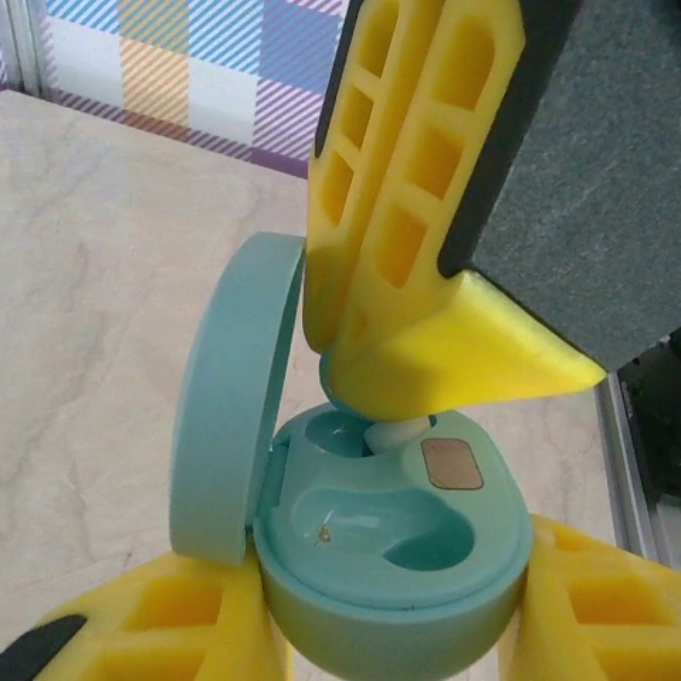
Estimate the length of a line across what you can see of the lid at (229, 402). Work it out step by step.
Physical span ≈ 4.1 cm
Endpoints: (199, 558), (262, 233)
Apparent span = √((262 - 199)² + (558 - 233)²) = 331 px
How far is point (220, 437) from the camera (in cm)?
6.0
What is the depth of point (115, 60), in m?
0.692
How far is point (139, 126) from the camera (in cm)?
74.0
